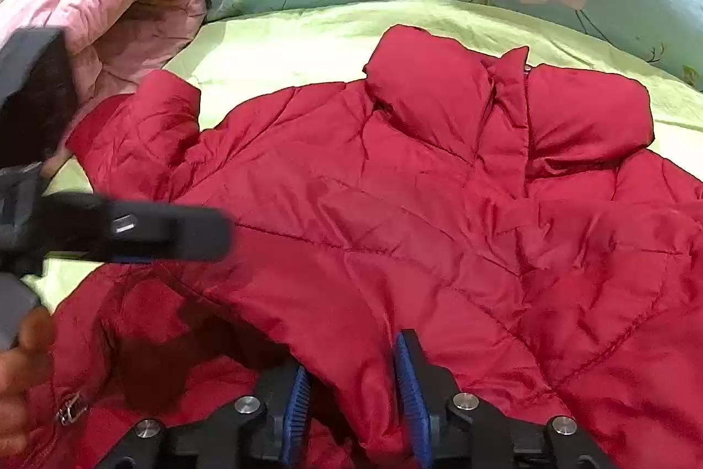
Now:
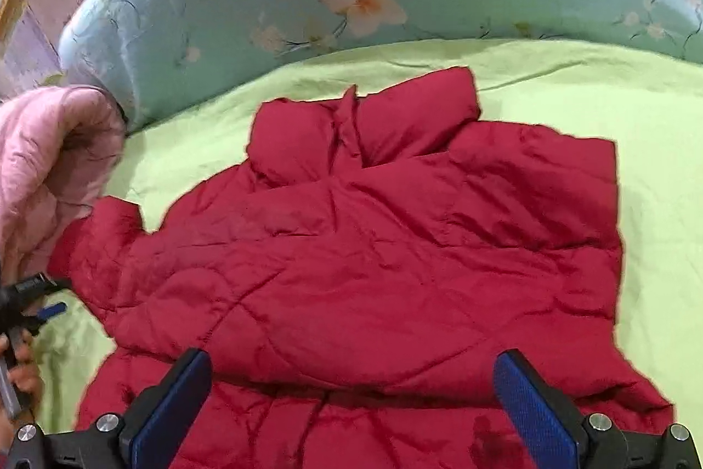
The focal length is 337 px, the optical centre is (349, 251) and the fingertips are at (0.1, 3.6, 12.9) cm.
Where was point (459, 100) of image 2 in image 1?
[642, 121]
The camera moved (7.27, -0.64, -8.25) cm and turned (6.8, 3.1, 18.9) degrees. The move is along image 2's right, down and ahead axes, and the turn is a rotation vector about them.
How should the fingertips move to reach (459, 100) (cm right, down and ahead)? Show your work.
Match in image 1: (642, 121)
Lens distortion: too large to triangulate
Estimated depth ≈ 28.6 cm
Right of the camera ≈ 10.4 cm
Down from the camera ≈ -14.3 cm
From the fingertips = (right, down, depth) - fingertips = (10.4, -14.3, 28.6) - (0.1, 3.6, 12.9) = (10.3, -17.9, 15.7) cm
Between the fingers? no
